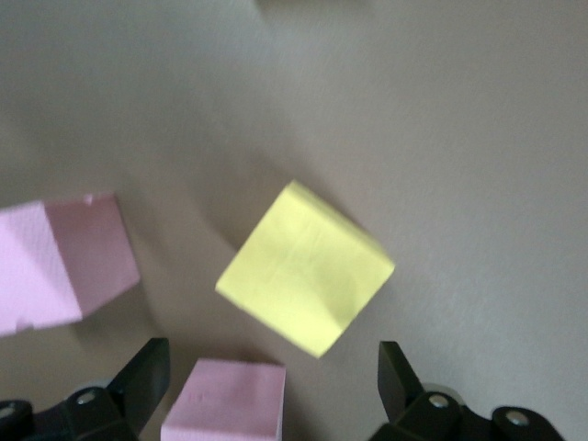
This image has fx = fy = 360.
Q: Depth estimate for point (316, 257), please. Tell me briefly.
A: That's 16.5 cm.
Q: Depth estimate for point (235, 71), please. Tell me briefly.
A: That's 20.9 cm.
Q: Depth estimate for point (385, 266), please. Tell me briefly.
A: That's 16.4 cm.
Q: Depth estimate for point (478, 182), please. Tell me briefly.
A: That's 21.2 cm.
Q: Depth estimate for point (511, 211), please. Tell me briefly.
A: That's 21.4 cm.
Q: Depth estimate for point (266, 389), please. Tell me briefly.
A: That's 21.8 cm.
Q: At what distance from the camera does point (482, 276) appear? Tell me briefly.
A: 22.2 cm or so.
